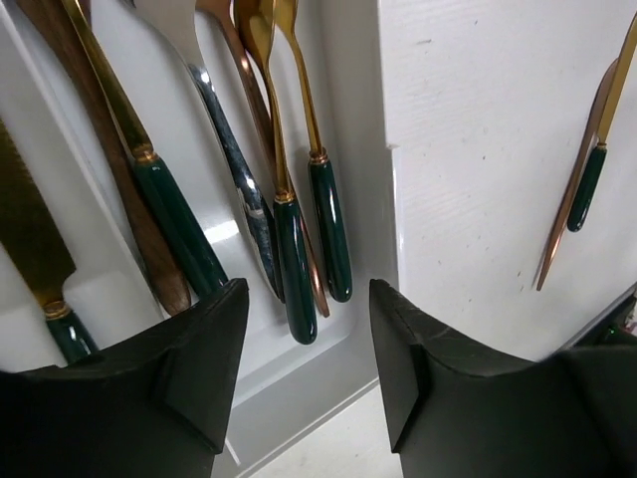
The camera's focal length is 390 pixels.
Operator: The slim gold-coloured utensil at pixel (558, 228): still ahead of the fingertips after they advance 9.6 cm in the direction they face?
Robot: yes
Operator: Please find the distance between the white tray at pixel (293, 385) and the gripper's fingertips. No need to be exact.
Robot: 10 cm
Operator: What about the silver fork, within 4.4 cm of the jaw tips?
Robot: no
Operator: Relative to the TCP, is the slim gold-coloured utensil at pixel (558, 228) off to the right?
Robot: yes
